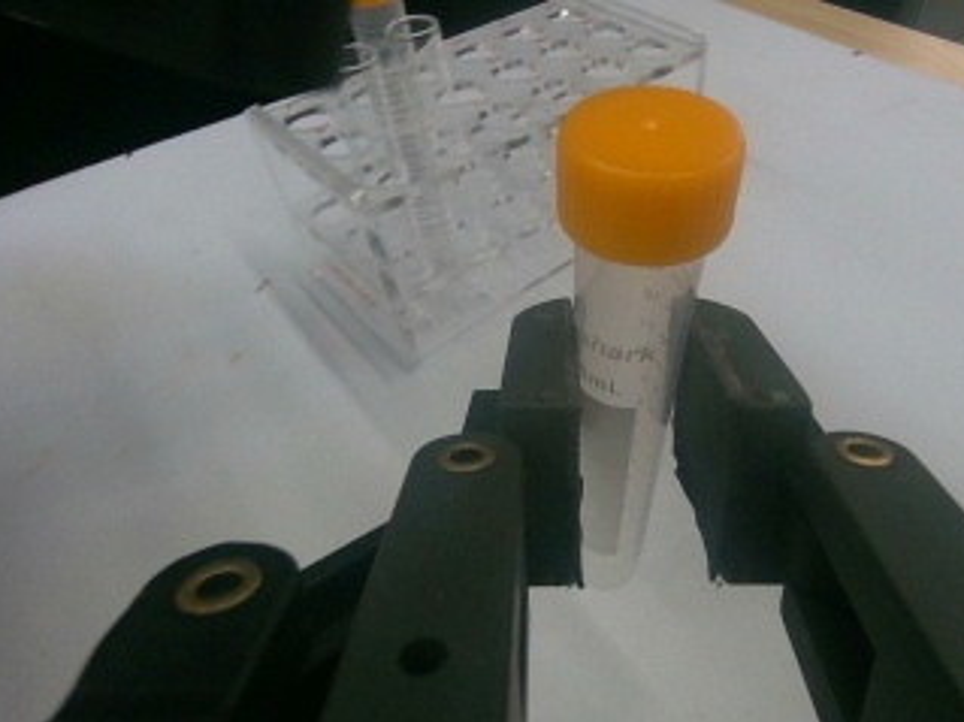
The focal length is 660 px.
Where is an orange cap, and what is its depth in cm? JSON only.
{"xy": [648, 137], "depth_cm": 6.5}
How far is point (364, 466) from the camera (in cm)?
21.4
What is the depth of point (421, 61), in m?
0.200
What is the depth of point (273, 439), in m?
0.223
